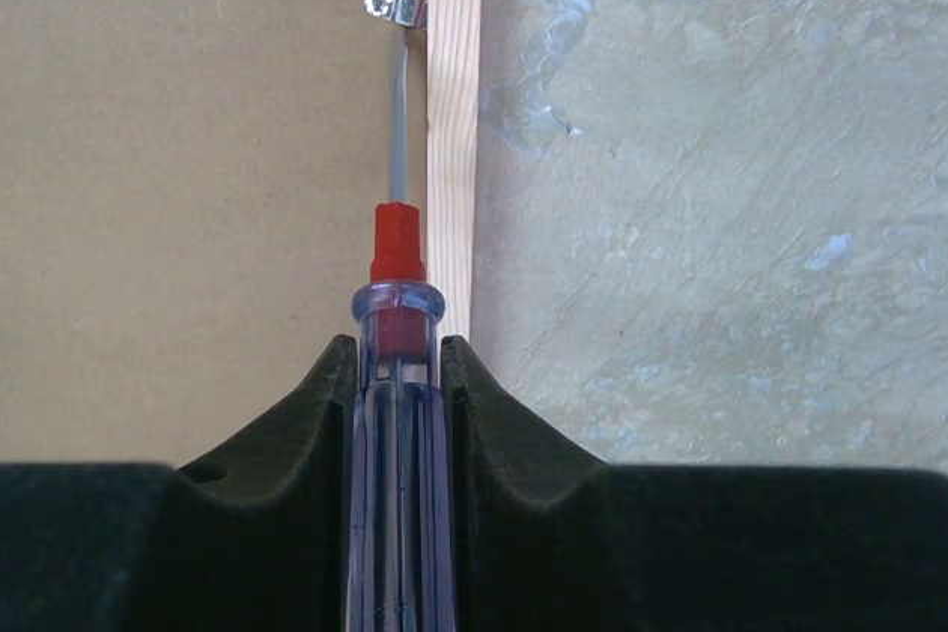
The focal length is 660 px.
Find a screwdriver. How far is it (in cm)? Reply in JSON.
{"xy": [398, 595], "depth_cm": 9.8}
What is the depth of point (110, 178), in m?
0.219
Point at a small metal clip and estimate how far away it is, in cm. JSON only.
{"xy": [393, 6], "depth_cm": 18.8}
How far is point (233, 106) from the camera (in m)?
0.205
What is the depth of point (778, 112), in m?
0.196
